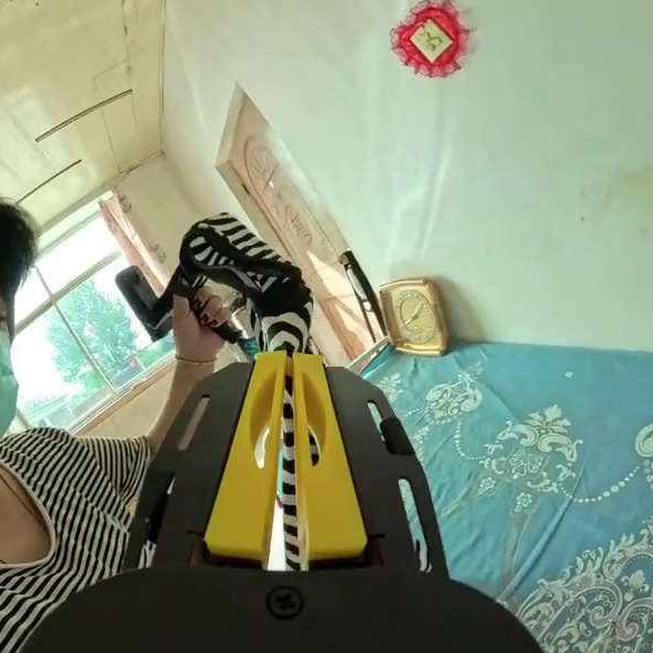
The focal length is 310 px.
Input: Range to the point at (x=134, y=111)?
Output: 2.07 m
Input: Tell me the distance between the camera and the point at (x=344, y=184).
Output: 1.30 m
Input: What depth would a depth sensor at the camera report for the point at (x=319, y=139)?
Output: 1.23 m
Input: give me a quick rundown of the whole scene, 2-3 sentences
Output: A tilted indoor view of a room with pale walls, a door, and a window with trees outside on the left. A person in a striped top and face mask is at the left edge, with a raised hand near a black-and-white striped device, and a gripper with yellow jaws fills the lower middle. On the right is a surface covered in blue fabric with white ornate designs, with a gold-framed clock at its far edge and a red frilly decoration on the wall above.
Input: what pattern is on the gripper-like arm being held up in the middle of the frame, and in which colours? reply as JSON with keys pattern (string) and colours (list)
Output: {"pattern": "stripes", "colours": ["black", "white"]}
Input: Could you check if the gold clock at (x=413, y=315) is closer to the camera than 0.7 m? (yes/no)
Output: no
